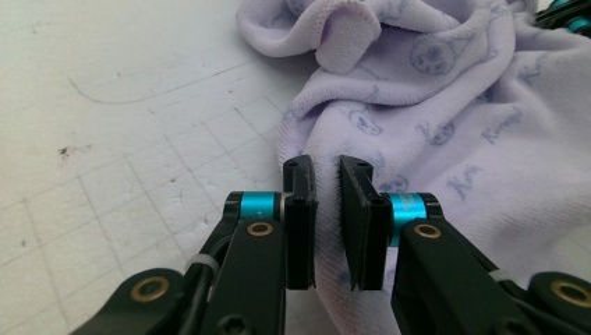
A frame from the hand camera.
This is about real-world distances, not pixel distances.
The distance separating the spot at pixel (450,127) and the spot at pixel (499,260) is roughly 7.9 centimetres.
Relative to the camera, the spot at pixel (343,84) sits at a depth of 15.1 centimetres.
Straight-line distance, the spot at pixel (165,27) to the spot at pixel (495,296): 23.1 centimetres.
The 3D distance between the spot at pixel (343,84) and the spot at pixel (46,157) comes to 14.0 centimetres.
